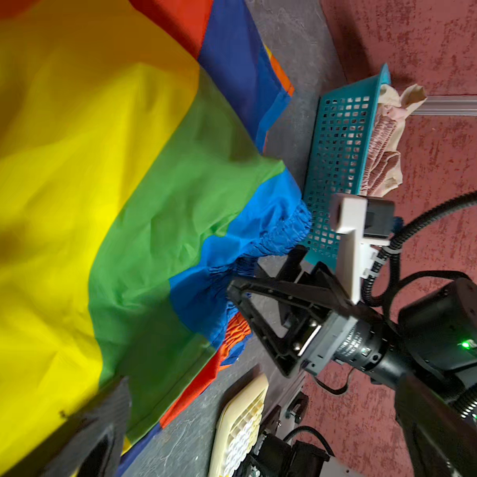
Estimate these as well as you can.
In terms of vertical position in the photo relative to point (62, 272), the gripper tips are further down.
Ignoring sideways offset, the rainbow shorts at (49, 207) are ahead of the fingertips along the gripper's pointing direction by 4 cm.
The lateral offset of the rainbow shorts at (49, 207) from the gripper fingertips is 9 cm to the left.
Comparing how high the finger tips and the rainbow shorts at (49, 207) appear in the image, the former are lower.
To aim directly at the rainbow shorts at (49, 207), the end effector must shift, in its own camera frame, up.
